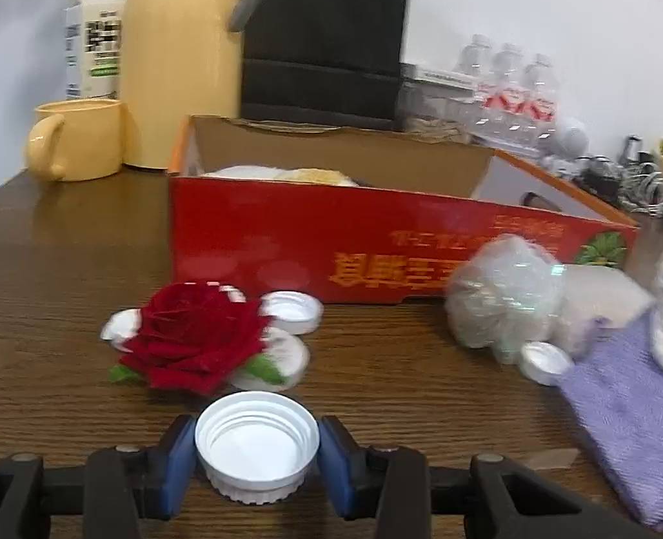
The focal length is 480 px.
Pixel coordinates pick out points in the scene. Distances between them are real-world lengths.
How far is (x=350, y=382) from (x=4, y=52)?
30.69 inches

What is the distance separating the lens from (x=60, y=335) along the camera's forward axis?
0.210 metres

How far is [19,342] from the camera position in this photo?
0.652 feet

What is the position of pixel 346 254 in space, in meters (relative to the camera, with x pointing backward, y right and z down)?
(-0.260, 0.008, -0.008)

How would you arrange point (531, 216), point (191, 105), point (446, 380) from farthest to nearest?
point (191, 105) > point (531, 216) > point (446, 380)

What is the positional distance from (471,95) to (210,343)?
0.580 metres

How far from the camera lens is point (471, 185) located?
518 mm

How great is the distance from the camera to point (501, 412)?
210mm

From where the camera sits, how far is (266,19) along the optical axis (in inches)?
22.89

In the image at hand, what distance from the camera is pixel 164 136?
477 millimetres

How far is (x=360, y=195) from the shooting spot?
24.5cm

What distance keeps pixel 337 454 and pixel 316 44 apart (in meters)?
0.600

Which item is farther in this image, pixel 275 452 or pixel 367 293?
pixel 367 293

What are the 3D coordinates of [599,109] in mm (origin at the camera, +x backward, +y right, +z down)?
(-817, 542, -323)

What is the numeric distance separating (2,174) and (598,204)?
2.830 ft

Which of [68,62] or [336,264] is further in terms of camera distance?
[68,62]

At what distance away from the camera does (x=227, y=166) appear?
44.6 centimetres

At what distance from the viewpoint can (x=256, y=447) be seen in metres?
0.147

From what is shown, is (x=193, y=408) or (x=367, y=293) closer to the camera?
(x=193, y=408)

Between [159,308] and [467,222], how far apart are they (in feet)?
0.571

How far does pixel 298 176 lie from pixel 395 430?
0.567ft

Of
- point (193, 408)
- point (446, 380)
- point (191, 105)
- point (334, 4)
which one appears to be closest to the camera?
point (193, 408)

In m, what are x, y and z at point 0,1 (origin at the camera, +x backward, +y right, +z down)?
(-0.561, -0.515, -0.462)
